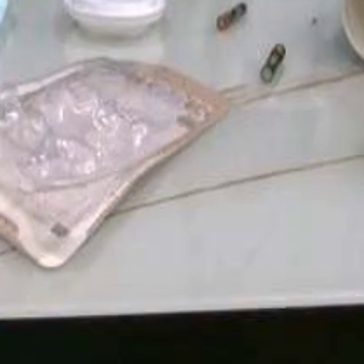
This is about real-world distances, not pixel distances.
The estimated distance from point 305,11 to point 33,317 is 15.5 in.
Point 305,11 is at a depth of 21.9 in.
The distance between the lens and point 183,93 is 16.2 in.
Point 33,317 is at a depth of 10.0 in.
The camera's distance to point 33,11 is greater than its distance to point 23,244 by 9.4 in.
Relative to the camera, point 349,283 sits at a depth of 11.4 in.
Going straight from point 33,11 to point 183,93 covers 7.6 in.
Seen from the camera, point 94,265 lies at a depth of 11.0 in.
